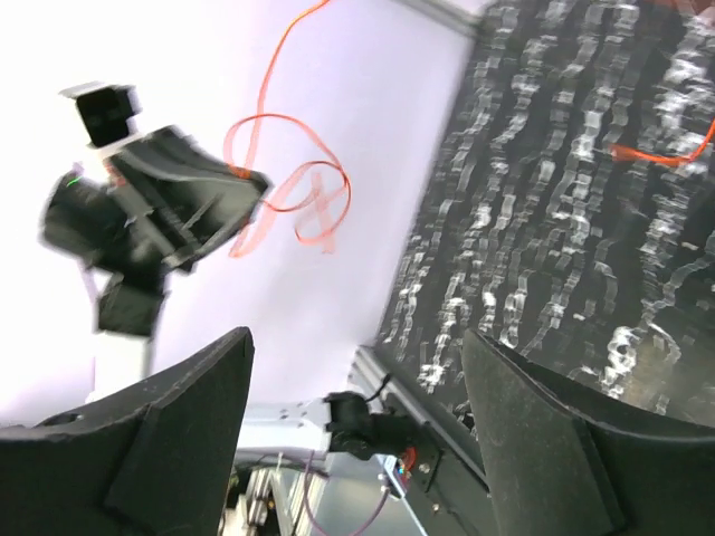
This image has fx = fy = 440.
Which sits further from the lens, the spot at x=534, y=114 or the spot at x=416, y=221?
The spot at x=416, y=221
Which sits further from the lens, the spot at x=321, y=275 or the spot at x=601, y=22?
The spot at x=321, y=275
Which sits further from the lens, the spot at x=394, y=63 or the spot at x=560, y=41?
The spot at x=394, y=63
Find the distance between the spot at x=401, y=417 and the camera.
Approx. 699 millimetres
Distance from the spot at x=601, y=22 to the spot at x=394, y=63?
Approx. 429 millimetres
